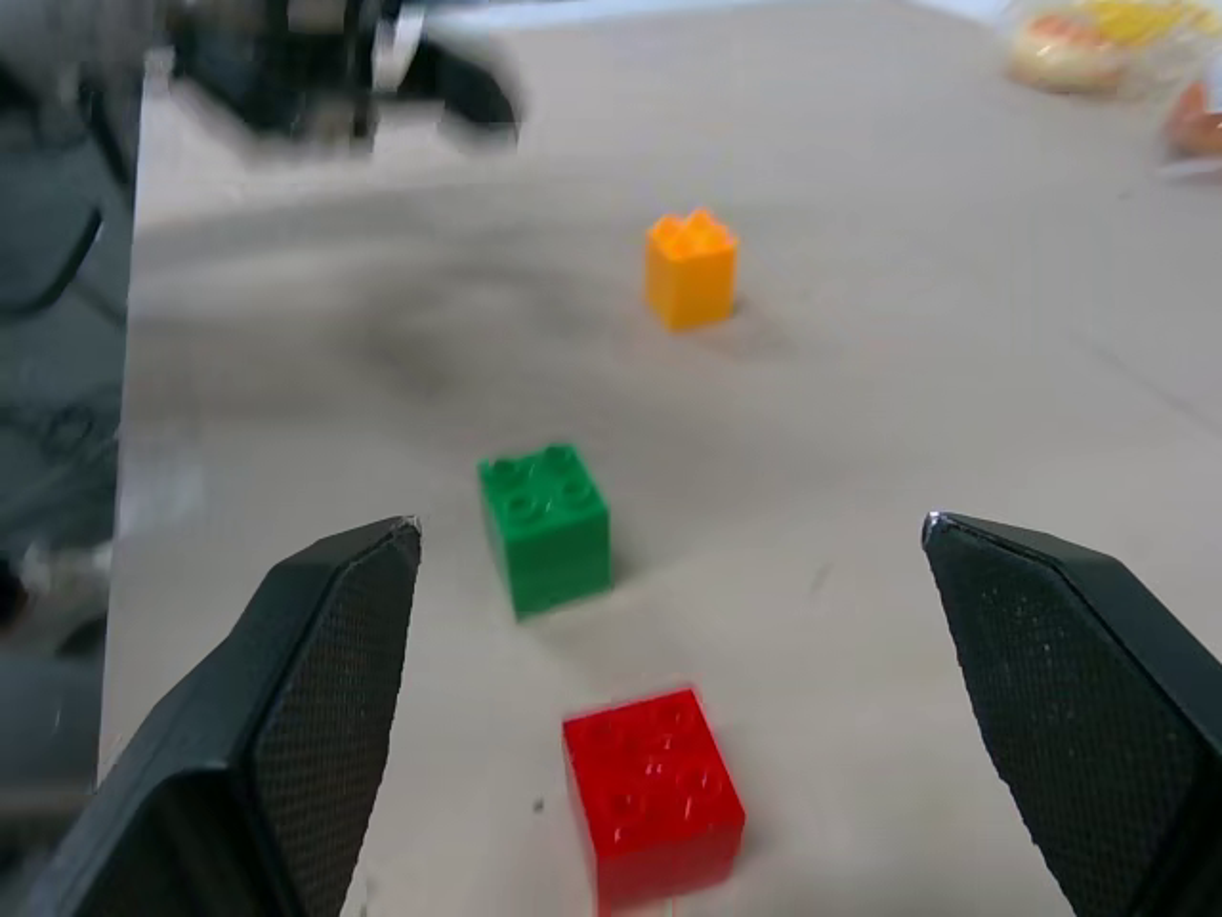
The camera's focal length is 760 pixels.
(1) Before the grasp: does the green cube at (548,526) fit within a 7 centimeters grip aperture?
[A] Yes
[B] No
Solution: A
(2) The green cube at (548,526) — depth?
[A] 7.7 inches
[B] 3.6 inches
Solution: A
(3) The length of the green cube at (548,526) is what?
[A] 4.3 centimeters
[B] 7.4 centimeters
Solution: A
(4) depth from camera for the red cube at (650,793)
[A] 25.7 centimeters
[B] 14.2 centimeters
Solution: B
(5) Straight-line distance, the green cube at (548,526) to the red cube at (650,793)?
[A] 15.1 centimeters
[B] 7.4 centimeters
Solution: B
